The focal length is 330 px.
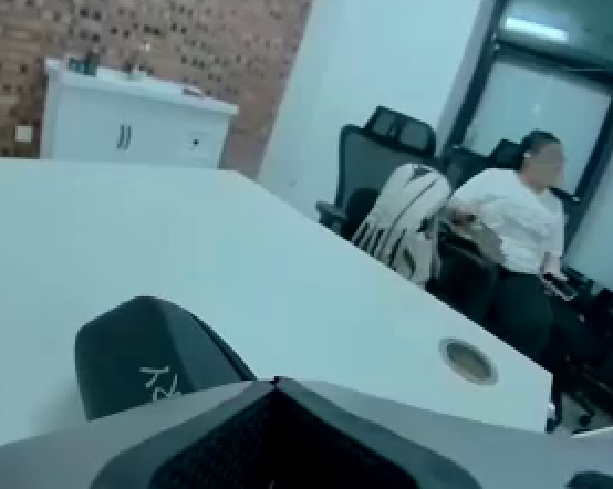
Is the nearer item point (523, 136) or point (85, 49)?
point (85, 49)

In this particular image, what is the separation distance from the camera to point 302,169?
2.594 metres

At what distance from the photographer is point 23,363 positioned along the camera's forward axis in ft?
0.489

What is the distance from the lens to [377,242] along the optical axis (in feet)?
3.792

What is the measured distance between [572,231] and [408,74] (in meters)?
1.398

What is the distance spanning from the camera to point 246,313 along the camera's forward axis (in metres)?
0.271

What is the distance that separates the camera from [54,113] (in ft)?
4.004

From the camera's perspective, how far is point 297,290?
1.079ft

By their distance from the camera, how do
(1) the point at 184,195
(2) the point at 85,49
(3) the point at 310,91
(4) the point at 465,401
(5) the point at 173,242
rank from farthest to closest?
(3) the point at 310,91 → (2) the point at 85,49 → (1) the point at 184,195 → (5) the point at 173,242 → (4) the point at 465,401

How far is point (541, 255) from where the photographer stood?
1.437m

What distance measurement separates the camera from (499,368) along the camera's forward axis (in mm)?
312

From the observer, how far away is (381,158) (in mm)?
1414

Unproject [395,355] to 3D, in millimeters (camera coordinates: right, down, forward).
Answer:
(77, 96, 285)

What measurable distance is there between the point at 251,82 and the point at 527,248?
6.933 feet

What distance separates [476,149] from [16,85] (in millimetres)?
2794

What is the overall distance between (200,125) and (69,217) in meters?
1.606

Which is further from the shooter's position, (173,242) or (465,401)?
(173,242)

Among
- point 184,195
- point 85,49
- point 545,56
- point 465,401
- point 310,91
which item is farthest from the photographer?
point 310,91

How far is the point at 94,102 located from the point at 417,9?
199.8 centimetres

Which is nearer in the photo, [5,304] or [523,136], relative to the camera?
[5,304]

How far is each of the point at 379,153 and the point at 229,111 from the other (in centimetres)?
92.1

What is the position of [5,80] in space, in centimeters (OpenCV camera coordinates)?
(-151.8, -81.9, 118.5)

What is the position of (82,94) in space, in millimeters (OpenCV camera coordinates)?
(-972, -656, 1186)
